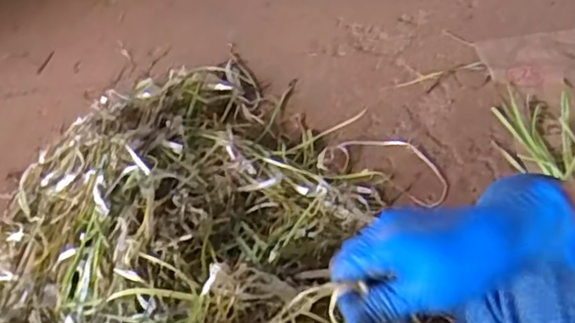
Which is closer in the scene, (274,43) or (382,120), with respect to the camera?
(382,120)

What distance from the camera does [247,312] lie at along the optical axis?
84.9 cm

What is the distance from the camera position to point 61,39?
1.60 m

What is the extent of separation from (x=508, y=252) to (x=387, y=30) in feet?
3.74

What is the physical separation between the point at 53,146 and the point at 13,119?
0.29 metres

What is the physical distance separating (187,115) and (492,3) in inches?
31.55

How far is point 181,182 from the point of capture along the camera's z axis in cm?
105.9

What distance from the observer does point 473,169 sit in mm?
1072

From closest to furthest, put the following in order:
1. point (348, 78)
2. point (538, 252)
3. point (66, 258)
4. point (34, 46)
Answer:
point (538, 252), point (66, 258), point (348, 78), point (34, 46)

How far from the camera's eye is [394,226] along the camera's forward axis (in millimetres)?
354

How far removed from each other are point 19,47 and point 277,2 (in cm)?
66.7

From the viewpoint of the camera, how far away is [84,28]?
1.63 meters

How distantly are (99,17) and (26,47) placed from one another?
198 mm

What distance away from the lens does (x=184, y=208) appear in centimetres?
101.0

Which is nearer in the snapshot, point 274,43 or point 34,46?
point 274,43

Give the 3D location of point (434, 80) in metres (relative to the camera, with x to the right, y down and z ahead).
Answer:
(0.314, -0.171, 1.254)

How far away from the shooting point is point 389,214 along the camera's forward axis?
364 mm

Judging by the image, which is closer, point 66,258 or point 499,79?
point 66,258

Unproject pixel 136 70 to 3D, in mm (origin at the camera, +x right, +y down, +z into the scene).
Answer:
(-369, -225, 1512)

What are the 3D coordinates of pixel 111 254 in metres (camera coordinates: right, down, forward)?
(-0.266, 0.140, 0.966)

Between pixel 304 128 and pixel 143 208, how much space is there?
0.36 metres

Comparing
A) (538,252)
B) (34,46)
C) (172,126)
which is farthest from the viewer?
(34,46)

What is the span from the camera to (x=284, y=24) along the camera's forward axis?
4.931 ft
